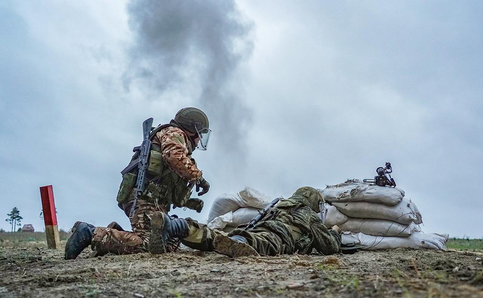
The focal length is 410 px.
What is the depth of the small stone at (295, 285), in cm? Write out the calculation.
Opposite edges: (285, 287), (304, 284)
Real span ≈ 8.0 cm
Span in the image = √((304 - 285)² + (287 - 284)²) = 19 px
Depth = focal length × real span / span in the image = 410 × 8.0 / 19 = 172.6 cm
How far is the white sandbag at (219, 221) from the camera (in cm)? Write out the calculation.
Opposite edges: (209, 227), (232, 212)
Real span ≈ 39.2 cm
Span in the image = √((232 - 209)² + (227 - 212)²) = 27 px
Depth = focal length × real span / span in the image = 410 × 39.2 / 27 = 595.3 cm
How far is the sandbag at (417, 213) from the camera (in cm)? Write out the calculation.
Opposite edges: (412, 201), (418, 224)
Real span ≈ 32.8 cm
Span in the image = √((418 - 412)² + (224 - 201)²) = 24 px
Depth = focal length × real span / span in the image = 410 × 32.8 / 24 = 560.3 cm
